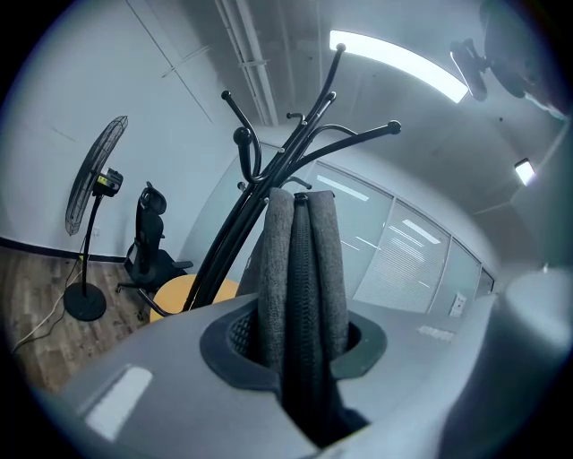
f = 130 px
Operator: Estimate depth: the spot at (322, 171). No need to be exact. Tell me briefly.
Robot: 1.5 meters or so.
Operator: The spot at (183, 298) vs the spot at (212, 203): is the first one nearer the camera? Yes or no?
Robot: Yes
Operator: Between the spot at (187, 249) and the spot at (278, 112), which is nearer the lens? Tell me briefly.
Robot: The spot at (187, 249), it seems.
Operator: Which one is farther, camera-wise: the spot at (203, 289) or the spot at (195, 238)? Answer in a sentence.
Robot: That's the spot at (195, 238).
Operator: Now find how far the spot at (203, 289) is from the spot at (195, 238). No need to be exact. Tell me briefly.
Robot: Around 1.7 meters.
